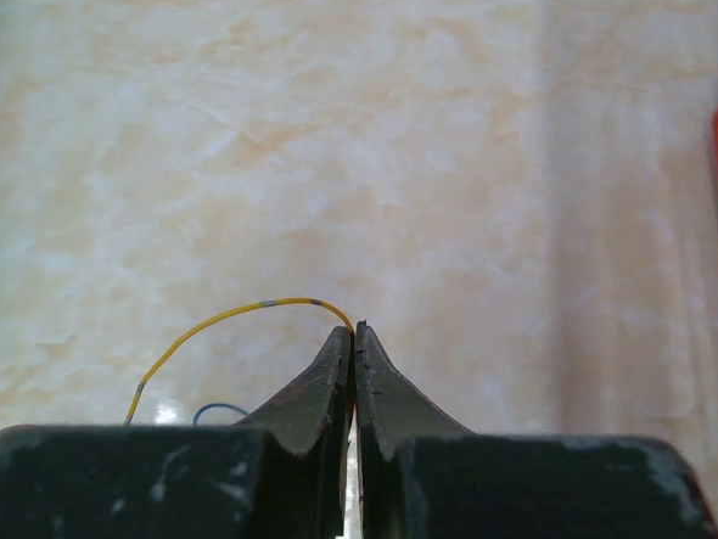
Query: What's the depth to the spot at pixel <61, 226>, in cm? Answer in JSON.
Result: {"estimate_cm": 31.5}
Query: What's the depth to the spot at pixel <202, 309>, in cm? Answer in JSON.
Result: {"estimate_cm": 28.6}
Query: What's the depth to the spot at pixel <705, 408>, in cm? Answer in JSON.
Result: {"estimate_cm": 23.6}
